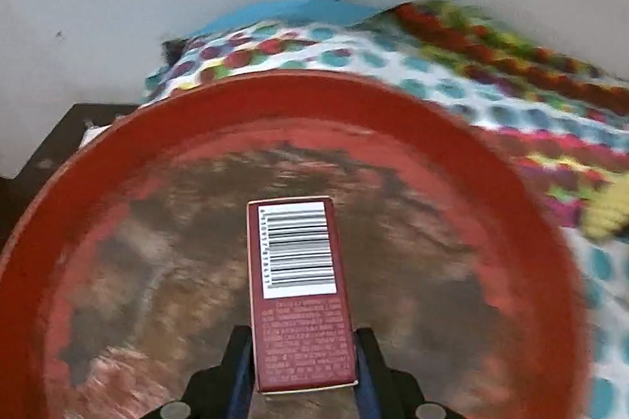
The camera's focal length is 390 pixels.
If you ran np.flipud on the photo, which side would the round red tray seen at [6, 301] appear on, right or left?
left
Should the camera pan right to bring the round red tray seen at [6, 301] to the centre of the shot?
no
